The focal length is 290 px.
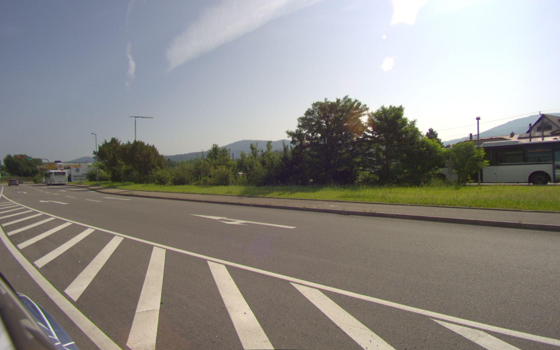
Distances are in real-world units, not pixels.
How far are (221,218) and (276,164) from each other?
52.4 ft

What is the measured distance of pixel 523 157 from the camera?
2163 cm

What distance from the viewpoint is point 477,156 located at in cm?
1815

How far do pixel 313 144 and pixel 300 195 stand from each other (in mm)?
7305

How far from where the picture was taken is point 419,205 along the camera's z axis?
37.1 feet

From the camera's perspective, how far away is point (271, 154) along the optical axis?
28.1 meters

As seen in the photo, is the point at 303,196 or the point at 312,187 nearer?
the point at 303,196

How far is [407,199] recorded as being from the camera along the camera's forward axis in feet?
40.6

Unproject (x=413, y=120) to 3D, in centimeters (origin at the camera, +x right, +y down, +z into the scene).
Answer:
(1025, -386, 2163)

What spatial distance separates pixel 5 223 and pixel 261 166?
1997 cm

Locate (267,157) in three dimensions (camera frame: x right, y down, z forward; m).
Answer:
(-0.75, -1.55, 27.46)

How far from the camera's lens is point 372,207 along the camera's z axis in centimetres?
1143

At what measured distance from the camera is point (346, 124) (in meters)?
21.6

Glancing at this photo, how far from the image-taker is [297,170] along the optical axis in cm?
2462

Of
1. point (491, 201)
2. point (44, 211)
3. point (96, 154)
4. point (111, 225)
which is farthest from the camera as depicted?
point (96, 154)

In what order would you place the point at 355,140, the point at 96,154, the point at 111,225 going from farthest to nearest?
the point at 96,154
the point at 355,140
the point at 111,225

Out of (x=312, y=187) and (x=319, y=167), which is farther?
(x=319, y=167)

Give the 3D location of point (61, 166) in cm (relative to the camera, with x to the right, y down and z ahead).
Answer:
(-5781, -204, 7872)

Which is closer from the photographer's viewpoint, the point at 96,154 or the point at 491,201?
the point at 491,201

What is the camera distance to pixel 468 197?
1206 centimetres

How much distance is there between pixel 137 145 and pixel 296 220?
113 ft

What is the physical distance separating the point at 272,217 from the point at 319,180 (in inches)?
518

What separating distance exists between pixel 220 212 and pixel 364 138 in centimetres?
1268
